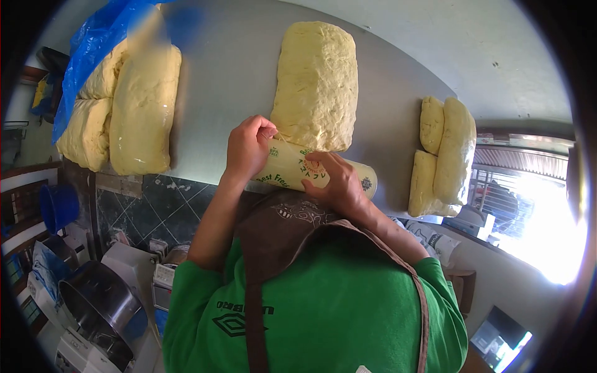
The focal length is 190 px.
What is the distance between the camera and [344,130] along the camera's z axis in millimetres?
406

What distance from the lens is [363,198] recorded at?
328 millimetres

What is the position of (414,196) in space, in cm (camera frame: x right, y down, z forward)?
(39.4, 2.1, 51.5)

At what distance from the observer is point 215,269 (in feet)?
1.028

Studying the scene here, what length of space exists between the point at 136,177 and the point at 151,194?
186 mm

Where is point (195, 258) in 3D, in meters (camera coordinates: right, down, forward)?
(-0.179, 0.129, 0.313)

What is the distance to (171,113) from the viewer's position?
0.363 meters

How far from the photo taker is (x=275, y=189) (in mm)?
481

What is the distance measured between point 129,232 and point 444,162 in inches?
80.29

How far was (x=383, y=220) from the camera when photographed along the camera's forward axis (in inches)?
12.91

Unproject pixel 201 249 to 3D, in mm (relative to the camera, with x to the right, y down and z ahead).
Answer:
(-163, 109, 313)

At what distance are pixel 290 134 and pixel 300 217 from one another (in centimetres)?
18.8

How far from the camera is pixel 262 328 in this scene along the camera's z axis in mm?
149

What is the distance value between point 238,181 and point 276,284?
0.187 meters

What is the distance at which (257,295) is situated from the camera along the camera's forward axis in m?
0.181

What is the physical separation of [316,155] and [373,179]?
0.557ft

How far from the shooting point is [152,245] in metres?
1.185
